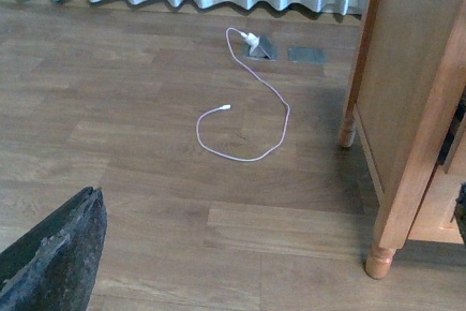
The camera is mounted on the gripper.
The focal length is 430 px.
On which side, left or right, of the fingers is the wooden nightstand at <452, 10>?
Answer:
Right.
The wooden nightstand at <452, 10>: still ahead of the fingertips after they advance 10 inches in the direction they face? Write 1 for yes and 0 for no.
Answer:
1
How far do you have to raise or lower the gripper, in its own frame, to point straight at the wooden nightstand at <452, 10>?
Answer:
2.1 inches down.
